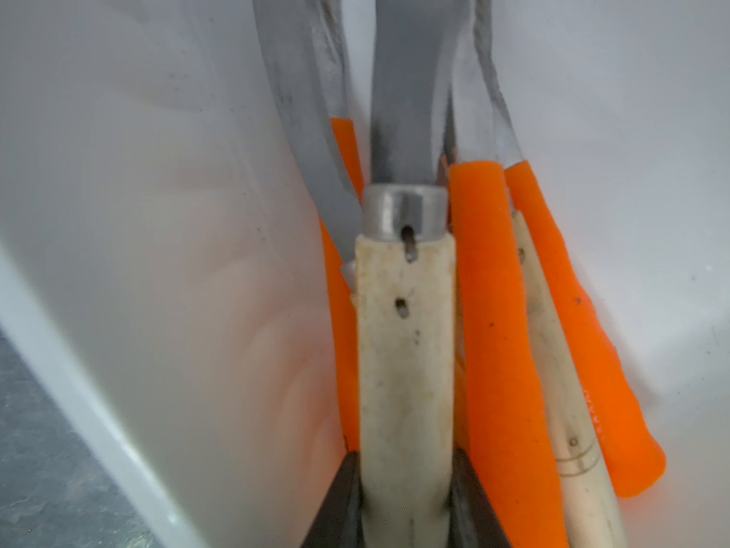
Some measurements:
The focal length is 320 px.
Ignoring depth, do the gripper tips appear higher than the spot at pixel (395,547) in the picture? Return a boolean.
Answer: True.
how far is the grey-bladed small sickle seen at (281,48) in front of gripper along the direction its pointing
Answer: Close to 4.0 centimetres.
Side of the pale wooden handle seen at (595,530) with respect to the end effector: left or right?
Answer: Right, judging by the image.
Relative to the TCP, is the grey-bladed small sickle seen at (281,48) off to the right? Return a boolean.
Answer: false
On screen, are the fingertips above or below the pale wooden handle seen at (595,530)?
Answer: The fingertips appear above the pale wooden handle seen at (595,530) in the photo.
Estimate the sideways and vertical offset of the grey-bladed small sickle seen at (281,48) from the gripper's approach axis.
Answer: It's 3.4 centimetres to the left and 10.2 centimetres up.
